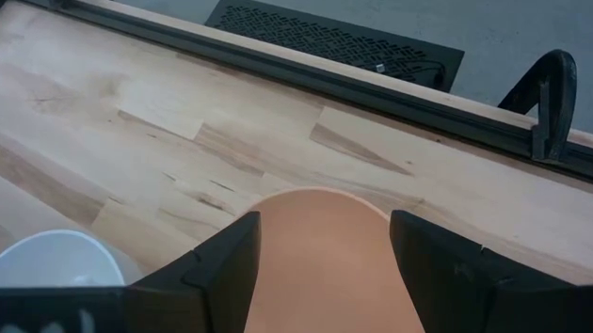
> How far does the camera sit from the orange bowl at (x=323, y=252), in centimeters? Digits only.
25.1
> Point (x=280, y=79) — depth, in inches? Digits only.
13.0
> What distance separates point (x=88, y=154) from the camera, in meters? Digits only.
0.352
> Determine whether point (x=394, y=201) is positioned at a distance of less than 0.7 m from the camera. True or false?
true
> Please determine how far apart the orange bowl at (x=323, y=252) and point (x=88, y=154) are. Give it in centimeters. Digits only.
29.4
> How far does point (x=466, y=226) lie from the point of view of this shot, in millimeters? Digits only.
255
